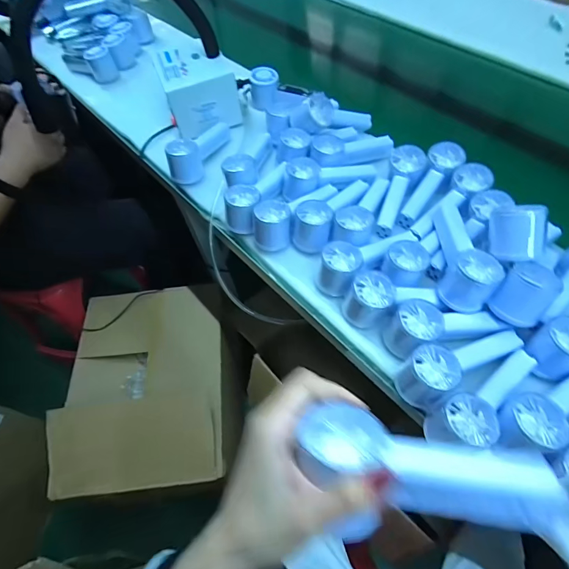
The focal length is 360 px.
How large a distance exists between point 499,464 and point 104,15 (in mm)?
1189

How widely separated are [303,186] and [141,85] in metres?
0.58

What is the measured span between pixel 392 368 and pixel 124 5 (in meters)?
1.09

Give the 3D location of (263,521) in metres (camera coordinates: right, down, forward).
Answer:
(-0.012, 0.137, 0.210)

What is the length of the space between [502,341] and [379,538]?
72.3 centimetres

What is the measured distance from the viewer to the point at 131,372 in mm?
909

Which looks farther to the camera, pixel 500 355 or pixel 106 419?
pixel 106 419

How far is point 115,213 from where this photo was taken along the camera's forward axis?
1054 millimetres

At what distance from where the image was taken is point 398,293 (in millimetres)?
454

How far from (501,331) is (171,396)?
730 millimetres

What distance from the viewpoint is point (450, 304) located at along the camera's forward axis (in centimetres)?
44.5

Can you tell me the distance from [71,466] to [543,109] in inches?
53.20

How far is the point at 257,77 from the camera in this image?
2.342 ft

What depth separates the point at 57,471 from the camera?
759 millimetres

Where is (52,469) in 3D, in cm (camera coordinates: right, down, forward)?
(-48.3, 38.6, 75.6)

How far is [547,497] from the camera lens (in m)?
0.21

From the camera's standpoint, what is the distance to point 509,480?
0.22 m

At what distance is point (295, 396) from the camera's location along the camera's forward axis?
239 millimetres

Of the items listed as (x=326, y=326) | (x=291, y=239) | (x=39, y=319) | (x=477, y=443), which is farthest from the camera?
(x=39, y=319)

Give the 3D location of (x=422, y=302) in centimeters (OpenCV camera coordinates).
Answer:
(16.6, 2.2, 43.4)

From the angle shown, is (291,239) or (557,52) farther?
(557,52)

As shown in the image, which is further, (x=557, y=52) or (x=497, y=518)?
(x=557, y=52)

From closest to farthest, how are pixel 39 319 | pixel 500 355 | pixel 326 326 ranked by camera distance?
pixel 500 355
pixel 326 326
pixel 39 319
